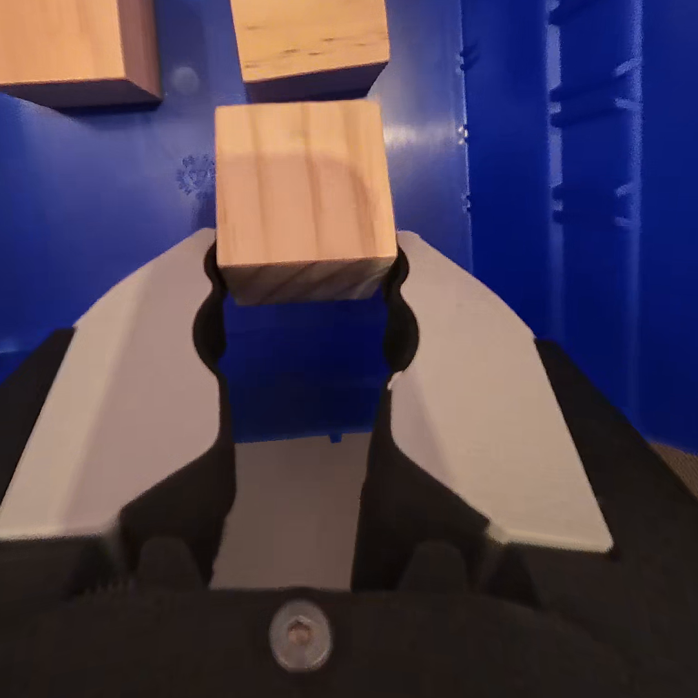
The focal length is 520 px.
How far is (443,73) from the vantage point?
16.3 centimetres

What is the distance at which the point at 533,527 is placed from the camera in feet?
0.225

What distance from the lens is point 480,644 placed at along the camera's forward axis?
55mm

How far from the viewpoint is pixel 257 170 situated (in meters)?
0.108

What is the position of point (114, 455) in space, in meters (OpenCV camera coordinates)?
(-0.032, 0.013, 0.070)

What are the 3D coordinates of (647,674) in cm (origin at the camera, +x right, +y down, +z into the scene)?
(2.8, 3.0, 5.8)

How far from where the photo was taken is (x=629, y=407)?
12.1 centimetres

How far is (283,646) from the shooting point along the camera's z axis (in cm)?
5.5

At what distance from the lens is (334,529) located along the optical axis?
21.2 cm

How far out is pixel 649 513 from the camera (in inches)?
2.83
